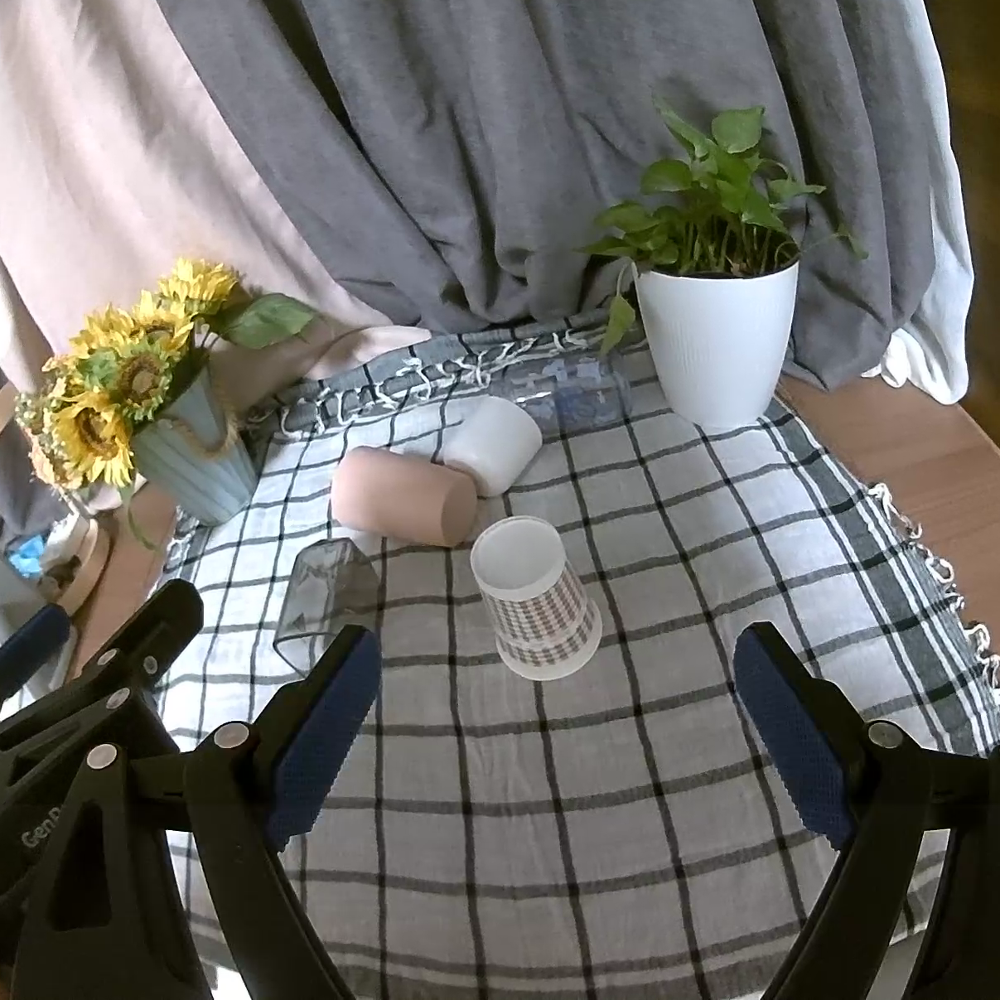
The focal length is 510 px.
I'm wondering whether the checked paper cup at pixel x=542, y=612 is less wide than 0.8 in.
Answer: nope
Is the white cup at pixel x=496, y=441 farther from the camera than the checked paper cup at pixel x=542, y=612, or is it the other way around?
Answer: the white cup
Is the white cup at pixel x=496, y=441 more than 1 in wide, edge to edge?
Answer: yep
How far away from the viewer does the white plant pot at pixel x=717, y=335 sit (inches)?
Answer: 14.0 in
